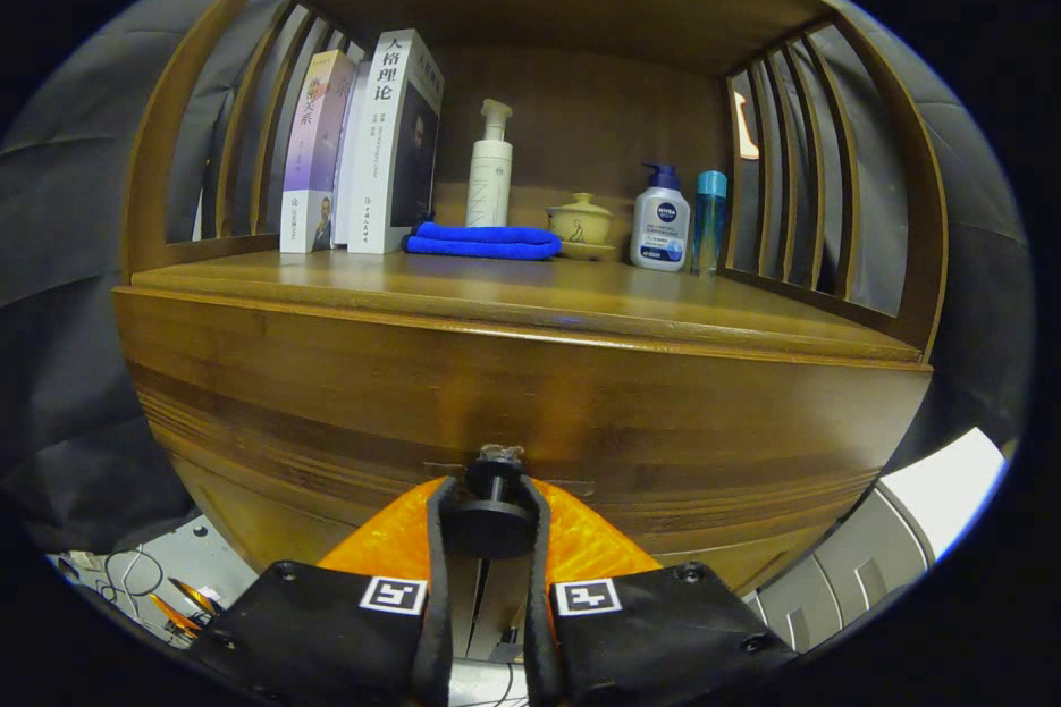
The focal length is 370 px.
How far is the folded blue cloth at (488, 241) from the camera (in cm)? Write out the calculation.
Real size ≈ 13.4 cm
Opposite edges: (409, 237), (561, 246)
Size in the image = √((561 - 409)² + (246 - 237)²) = 152 px
Depth = focal length × real size / size in the image = 370 × 13.4 / 152 = 32.6 cm
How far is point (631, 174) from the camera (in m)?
0.419
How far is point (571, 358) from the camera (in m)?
0.131
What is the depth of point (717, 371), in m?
0.127
